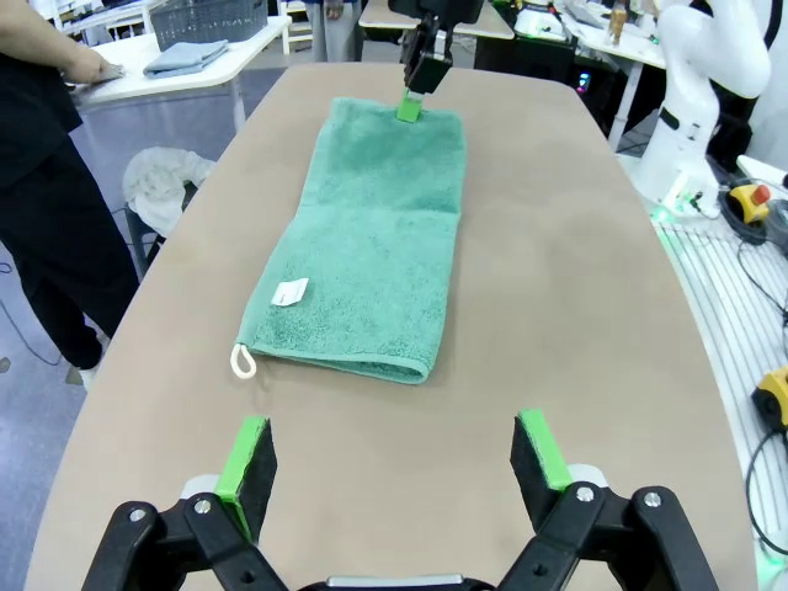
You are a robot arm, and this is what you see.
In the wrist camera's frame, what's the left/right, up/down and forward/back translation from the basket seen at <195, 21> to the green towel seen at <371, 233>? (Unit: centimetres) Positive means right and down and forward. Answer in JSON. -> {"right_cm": 51.5, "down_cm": 69.8, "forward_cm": -49.7}
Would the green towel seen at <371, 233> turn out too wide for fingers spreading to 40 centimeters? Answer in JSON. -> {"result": false}
